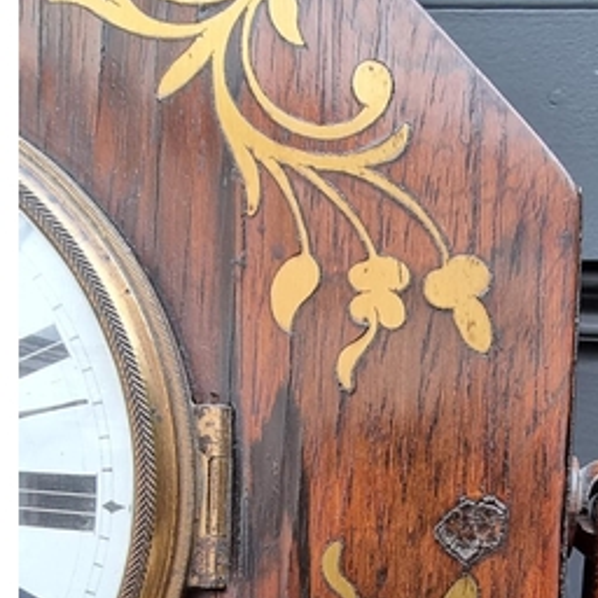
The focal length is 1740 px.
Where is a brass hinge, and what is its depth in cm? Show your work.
Location: (211, 498)
Edge pixels: (211, 587), (213, 405)
Apparent size = sqrt((213 - 211)**2 + (587 - 405)**2) = 182 px
Physical size ~ 5.0 cm
Distance from the camera = focal length * physical size / apparent size = 1740 * 5.0 / 182 = 47.8 cm
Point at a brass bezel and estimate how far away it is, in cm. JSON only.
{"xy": [150, 466], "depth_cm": 46.7}
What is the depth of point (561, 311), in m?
0.471
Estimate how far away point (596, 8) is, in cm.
62.9
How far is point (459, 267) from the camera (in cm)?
47.4
